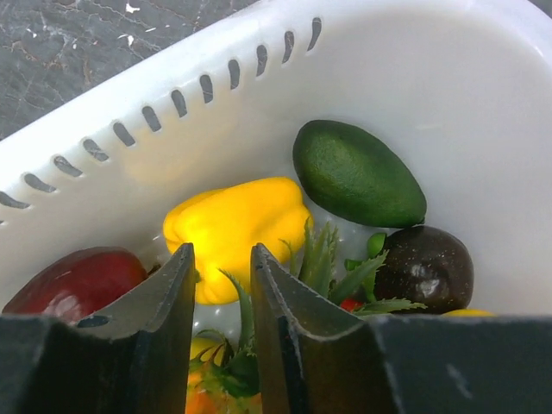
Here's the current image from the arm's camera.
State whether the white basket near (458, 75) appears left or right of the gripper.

right

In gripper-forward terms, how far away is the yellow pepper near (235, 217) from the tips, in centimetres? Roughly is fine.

5 cm

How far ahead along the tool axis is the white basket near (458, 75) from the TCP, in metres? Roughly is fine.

0.06 m

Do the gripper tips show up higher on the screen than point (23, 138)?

no

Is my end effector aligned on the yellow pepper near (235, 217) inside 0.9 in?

no

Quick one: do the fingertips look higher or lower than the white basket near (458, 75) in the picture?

lower

